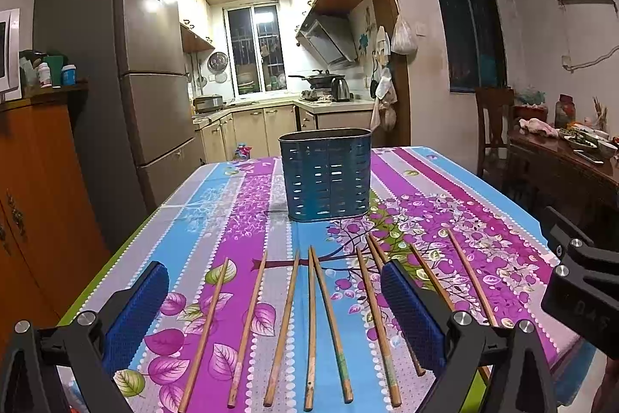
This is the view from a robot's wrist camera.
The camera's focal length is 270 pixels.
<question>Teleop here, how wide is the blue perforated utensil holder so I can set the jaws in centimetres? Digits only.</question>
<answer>14.1</answer>
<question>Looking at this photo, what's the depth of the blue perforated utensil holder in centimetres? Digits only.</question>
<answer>40.9</answer>
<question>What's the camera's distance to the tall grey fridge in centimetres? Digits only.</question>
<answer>69.9</answer>
